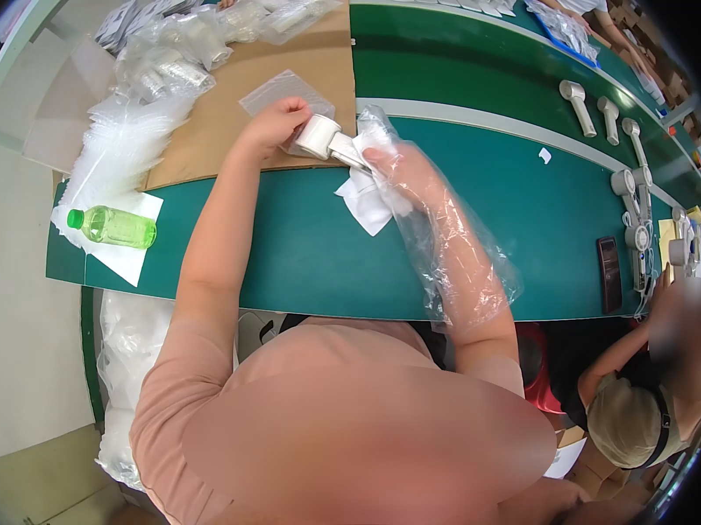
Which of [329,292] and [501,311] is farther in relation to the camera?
[329,292]

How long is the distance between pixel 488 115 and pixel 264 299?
20.80 inches

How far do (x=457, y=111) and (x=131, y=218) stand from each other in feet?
2.058

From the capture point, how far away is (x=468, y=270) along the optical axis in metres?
0.322

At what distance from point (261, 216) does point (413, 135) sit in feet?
0.973

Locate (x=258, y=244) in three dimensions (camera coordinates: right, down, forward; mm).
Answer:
(-157, -31, 442)

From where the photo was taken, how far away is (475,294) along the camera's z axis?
0.320 m

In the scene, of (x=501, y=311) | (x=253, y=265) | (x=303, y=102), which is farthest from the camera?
(x=253, y=265)

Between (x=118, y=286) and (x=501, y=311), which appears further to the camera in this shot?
(x=118, y=286)

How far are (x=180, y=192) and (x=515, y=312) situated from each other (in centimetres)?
65.5

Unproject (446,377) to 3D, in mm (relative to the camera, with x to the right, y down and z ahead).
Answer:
(109, 126, 266)

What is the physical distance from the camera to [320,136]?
35.6cm

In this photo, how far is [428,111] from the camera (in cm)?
40.9

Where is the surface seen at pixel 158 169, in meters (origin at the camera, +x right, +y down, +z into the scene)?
(-0.397, -0.203, 0.433)

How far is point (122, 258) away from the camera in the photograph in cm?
43.0

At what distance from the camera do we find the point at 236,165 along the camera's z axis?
31.7 centimetres

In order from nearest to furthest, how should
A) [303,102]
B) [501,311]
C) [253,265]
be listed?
[501,311]
[303,102]
[253,265]

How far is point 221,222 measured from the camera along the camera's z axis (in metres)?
0.317

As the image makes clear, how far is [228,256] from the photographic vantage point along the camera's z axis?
0.328 meters

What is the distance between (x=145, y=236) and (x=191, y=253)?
215mm

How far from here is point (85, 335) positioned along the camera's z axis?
1.050 metres

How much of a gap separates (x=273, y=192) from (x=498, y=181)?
397mm

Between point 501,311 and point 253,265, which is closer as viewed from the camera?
point 501,311
